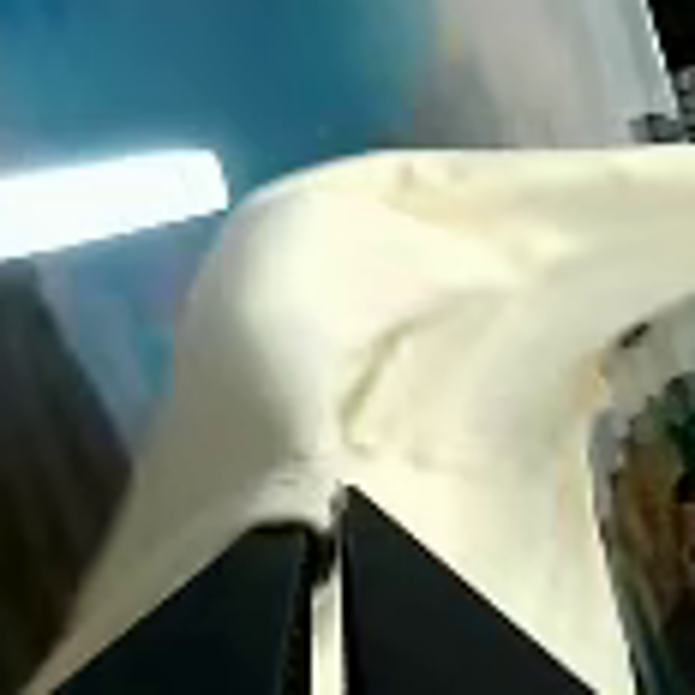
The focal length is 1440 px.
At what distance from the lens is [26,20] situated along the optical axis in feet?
1.563

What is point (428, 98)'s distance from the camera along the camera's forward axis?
2.508ft

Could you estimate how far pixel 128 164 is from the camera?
50.9cm

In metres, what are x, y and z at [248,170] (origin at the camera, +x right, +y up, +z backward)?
(-0.040, 0.072, -0.582)

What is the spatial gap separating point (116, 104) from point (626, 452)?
525mm

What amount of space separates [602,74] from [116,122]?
651mm

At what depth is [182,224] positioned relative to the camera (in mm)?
531

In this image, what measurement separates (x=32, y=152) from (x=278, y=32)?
0.194m

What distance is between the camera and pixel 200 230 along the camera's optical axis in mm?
540

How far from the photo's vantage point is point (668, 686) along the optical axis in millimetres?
914

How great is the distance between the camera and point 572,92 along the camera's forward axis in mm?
1005

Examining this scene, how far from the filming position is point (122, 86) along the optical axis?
51.6cm

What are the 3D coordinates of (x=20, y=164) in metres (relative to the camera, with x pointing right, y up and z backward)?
(-0.104, 0.058, -0.457)

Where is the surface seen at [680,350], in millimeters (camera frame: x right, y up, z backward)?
(253, -2, -1101)

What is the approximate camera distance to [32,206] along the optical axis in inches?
18.05

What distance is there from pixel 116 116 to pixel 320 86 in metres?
0.166

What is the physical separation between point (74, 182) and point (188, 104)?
0.087 meters

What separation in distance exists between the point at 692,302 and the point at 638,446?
0.246 metres
